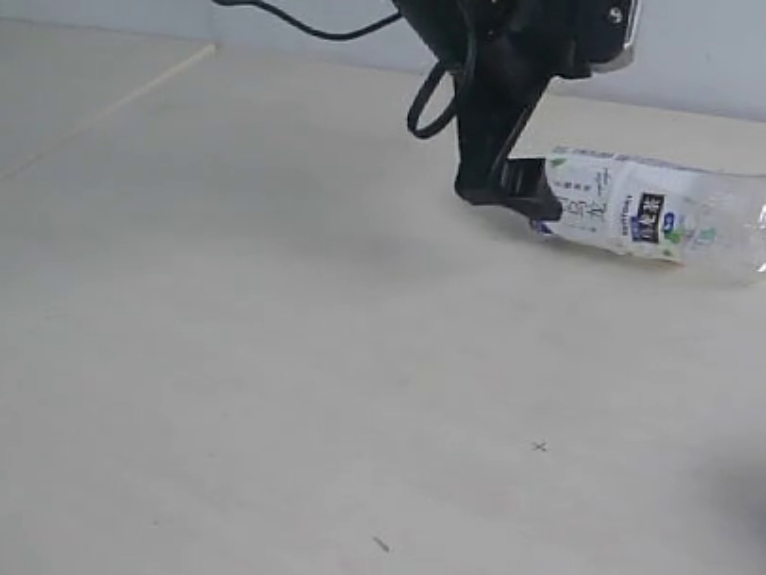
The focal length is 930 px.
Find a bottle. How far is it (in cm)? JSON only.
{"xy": [708, 221], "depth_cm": 57.5}
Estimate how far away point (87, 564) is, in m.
0.532
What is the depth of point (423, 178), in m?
0.760
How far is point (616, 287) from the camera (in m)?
0.617
